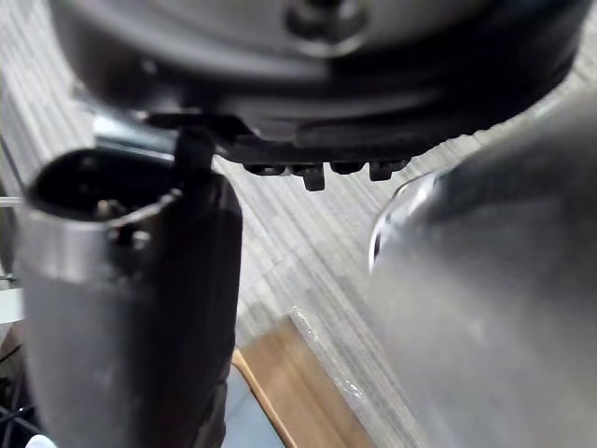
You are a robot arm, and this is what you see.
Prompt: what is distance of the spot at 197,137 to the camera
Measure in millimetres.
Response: 63 mm

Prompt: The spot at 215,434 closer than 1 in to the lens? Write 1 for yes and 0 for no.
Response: 0

